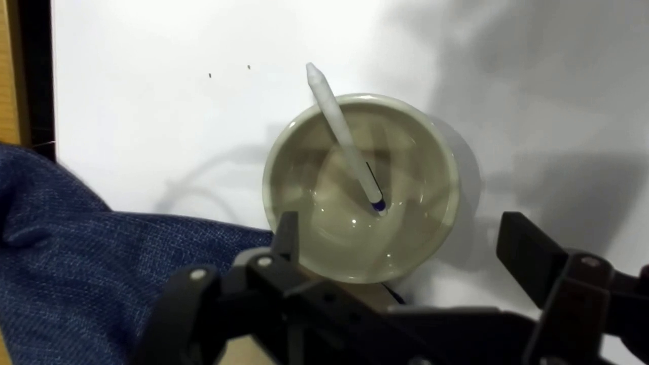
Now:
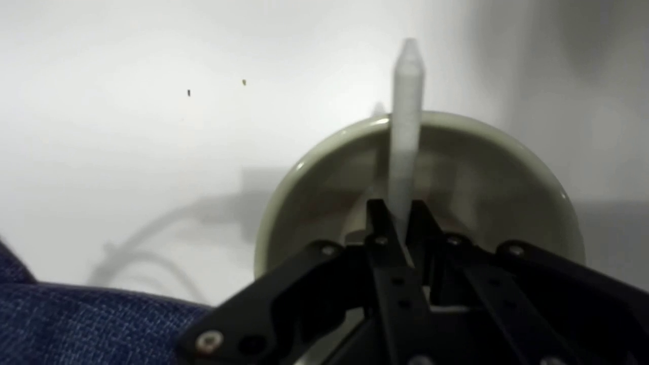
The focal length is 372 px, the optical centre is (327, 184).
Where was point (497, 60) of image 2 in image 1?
[424, 46]
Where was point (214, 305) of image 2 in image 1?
[236, 222]
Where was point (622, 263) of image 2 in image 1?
[511, 184]
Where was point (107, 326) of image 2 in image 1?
[167, 237]
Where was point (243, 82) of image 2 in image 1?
[248, 67]
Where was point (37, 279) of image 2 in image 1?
[113, 209]
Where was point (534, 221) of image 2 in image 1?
[433, 157]
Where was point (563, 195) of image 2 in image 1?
[443, 141]
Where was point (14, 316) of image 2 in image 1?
[105, 232]
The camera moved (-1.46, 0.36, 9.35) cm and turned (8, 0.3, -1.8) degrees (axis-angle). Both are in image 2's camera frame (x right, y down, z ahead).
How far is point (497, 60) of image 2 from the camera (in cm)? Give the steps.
In image 1: (424, 46)
Lens distortion: small
With the camera's turn undone = (424, 46) rotated by (-8, -0.3, 1.8) degrees = (421, 106)
Parallax in x = 421 - 497 = -76 px
Pixels from centre = 421 - 327 = 94 px
Depth = (focal length × move right - pixels from centre × move ahead) / parallax = (372 × (-1.46) - 94 × 9.35) / (-76) = (-543.12 - 878.9) / (-76) = -1422.02 / (-76) = 18.7 cm
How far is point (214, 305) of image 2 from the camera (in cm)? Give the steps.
In image 1: (236, 222)
Lens distortion: small
With the camera's turn undone = (236, 222) rotated by (-8, -0.3, 1.8) degrees = (230, 273)
Parallax in y = 273 - 305 = -32 px
Pixels from centre = 273 - 184 = 89 px
Depth = (focal length × move down - pixels from centre × move ahead) / parallax = (372 × 0.36 - 89 × 9.35) / (-32) = (133.92 - 832.15) / (-32) = -698.23 / (-32) = 21.8 cm
